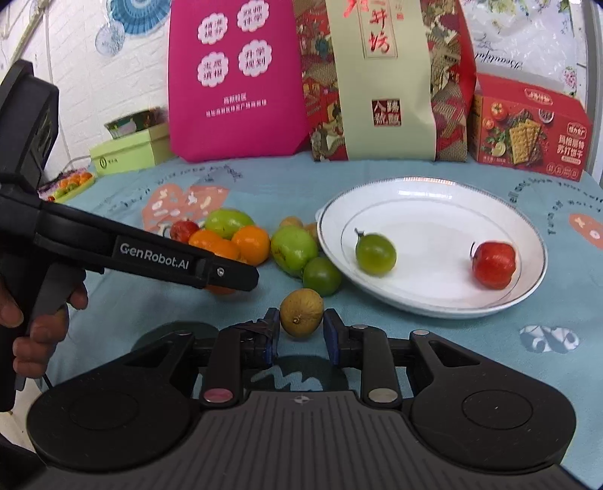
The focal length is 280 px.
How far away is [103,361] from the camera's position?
15.4cm

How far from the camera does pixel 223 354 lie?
2.91 inches

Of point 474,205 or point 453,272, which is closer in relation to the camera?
point 453,272

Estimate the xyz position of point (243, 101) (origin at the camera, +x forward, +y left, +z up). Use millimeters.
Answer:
(440, 103, 251)

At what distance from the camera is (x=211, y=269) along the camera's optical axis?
126mm

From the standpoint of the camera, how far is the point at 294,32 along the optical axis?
0.370 metres

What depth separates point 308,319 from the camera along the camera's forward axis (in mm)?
135

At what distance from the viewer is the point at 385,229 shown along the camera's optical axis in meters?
0.257

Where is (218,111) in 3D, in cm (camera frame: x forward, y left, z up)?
(45.7, 15.4, 24.4)

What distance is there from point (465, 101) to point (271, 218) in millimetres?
339

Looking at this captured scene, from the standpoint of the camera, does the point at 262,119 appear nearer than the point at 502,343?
No

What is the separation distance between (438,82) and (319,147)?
0.214 meters

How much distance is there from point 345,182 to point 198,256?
0.274 metres

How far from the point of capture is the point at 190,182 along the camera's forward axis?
389 millimetres

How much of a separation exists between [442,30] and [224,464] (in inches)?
18.51

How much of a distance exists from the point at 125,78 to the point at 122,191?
17.76 inches

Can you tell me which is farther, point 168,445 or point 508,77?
point 508,77

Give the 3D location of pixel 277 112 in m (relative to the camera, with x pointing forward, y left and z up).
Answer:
(0.432, 0.042, 0.221)

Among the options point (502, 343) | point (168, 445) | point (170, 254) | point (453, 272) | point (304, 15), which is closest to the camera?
point (168, 445)

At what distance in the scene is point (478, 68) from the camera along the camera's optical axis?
384 mm

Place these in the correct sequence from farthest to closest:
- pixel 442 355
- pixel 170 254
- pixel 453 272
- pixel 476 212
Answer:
pixel 476 212 > pixel 453 272 > pixel 170 254 > pixel 442 355

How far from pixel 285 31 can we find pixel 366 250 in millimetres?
411

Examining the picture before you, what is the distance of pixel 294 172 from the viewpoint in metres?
0.406
